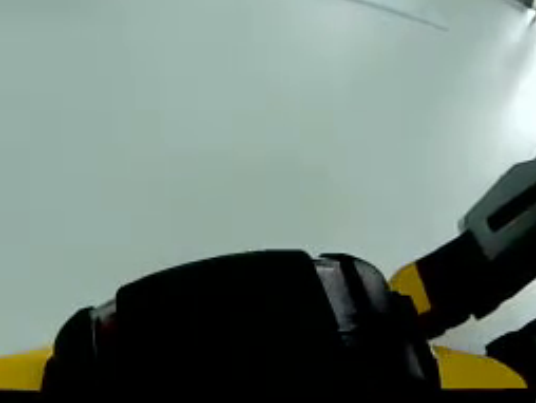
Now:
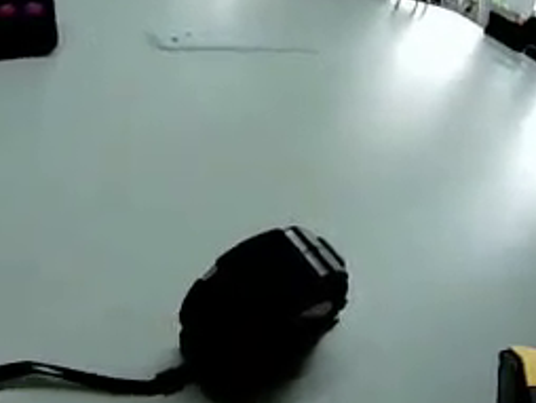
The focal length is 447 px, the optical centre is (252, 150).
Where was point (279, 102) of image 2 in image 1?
[388, 68]
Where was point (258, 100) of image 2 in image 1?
[361, 58]
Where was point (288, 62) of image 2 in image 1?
[409, 30]
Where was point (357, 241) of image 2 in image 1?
hidden
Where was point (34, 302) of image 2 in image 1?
out of view
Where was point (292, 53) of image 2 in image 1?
[416, 24]
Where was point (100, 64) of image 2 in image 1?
out of view
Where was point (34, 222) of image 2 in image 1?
out of view
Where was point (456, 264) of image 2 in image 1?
out of view
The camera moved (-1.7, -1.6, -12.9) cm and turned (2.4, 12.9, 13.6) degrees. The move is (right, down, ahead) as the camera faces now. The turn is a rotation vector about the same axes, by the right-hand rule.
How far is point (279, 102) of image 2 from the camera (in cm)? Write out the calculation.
In image 1: (388, 68)
Lens distortion: too large to triangulate
Estimated depth: about 53.2 cm
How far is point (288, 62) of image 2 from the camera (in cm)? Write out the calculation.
In image 1: (409, 30)
Lens distortion: too large to triangulate
Estimated depth: about 65.0 cm
